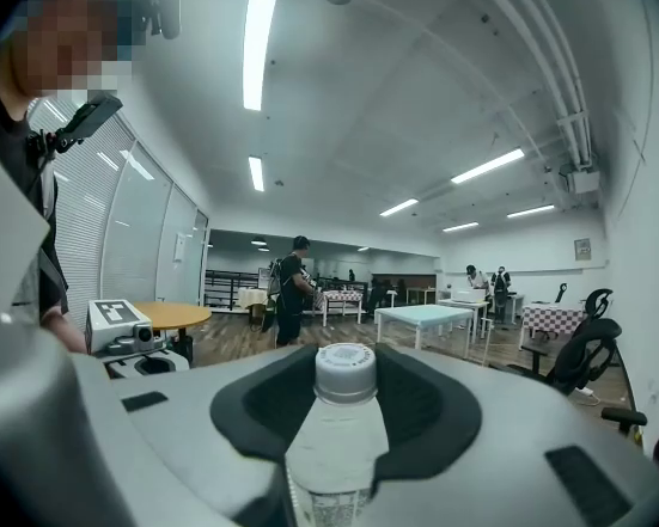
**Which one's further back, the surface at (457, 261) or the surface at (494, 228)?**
the surface at (457, 261)

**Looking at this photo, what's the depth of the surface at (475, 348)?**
2.45 m

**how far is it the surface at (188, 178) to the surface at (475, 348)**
6.04 m

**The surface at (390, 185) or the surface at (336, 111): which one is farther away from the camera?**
the surface at (390, 185)

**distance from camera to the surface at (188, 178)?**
2.75 m

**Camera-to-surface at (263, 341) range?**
2.99 m

